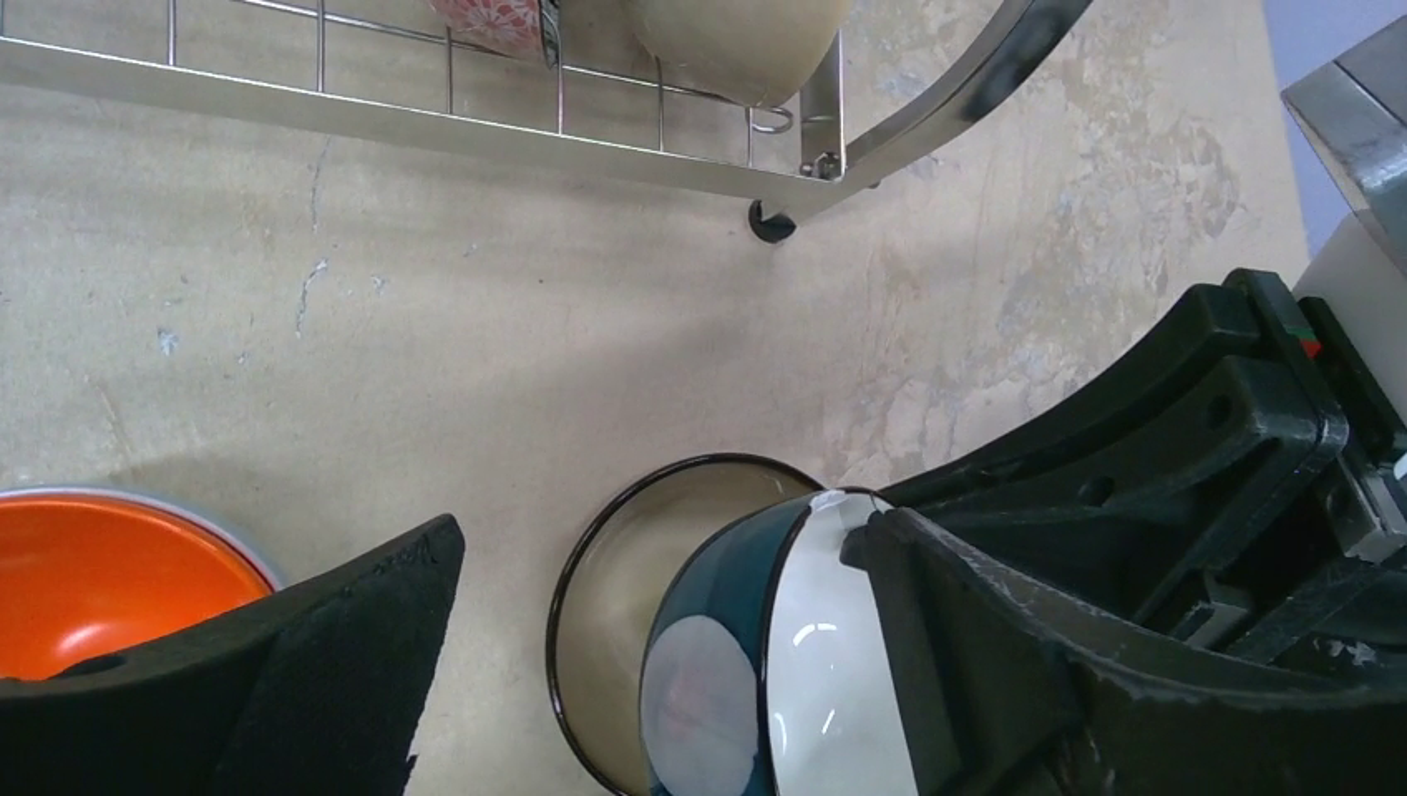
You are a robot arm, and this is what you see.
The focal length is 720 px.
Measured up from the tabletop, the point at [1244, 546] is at 19.9 centimetres.
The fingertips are 15.8 centimetres off the tabletop.
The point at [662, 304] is 0.0 centimetres above the tabletop.
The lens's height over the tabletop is 29.7 centimetres.
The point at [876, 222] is 0.0 centimetres above the tabletop.
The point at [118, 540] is 6.4 centimetres above the tabletop.
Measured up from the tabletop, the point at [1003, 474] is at 14.7 centimetres.
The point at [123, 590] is 4.8 centimetres above the tabletop.
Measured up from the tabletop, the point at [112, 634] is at 3.7 centimetres.
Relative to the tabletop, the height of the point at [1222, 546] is 19.7 centimetres.
